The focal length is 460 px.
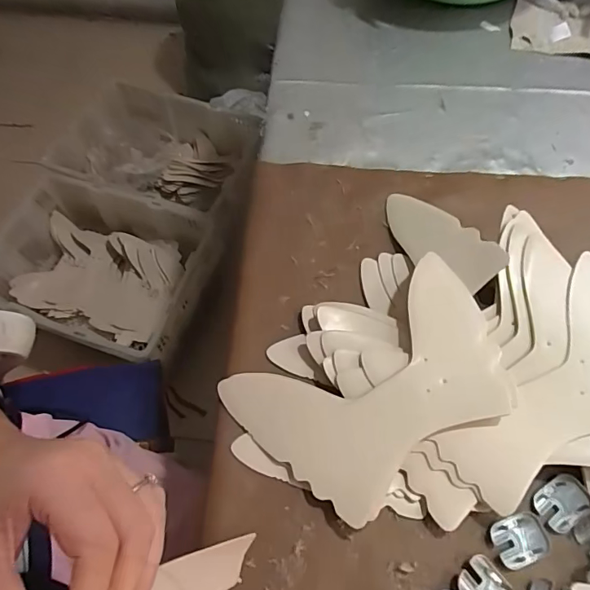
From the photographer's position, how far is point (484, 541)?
33.0cm

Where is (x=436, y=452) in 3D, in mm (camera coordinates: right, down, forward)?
(105, 117, 339)

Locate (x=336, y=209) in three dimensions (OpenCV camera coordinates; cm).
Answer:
(4.4, -8.9, 47.6)

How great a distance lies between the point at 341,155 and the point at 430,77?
188mm

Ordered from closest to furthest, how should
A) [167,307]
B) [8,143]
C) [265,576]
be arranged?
[265,576]
[167,307]
[8,143]

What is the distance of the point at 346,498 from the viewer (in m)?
0.328

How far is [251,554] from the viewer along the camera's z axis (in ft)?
1.057

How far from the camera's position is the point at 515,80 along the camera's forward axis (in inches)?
22.93

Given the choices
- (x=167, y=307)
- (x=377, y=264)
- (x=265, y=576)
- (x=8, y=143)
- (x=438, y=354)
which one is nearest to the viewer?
(x=265, y=576)

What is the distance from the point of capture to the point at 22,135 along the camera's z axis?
1.520m

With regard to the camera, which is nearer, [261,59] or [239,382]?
[239,382]

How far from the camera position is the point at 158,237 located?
1157 mm

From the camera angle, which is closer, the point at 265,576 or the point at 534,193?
the point at 265,576

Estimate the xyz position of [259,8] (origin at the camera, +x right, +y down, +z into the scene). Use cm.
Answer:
(-9.8, -79.6, 127.2)

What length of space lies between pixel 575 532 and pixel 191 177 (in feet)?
3.730

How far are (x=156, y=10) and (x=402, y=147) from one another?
1724 millimetres

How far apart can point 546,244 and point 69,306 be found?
105.0 centimetres

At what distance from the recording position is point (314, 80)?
57.5 cm

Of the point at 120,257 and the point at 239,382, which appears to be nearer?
the point at 239,382

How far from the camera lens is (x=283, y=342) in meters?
0.401

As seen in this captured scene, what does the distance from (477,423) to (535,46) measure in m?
0.551

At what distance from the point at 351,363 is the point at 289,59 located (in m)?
0.430

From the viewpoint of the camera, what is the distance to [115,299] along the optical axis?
110.5 centimetres
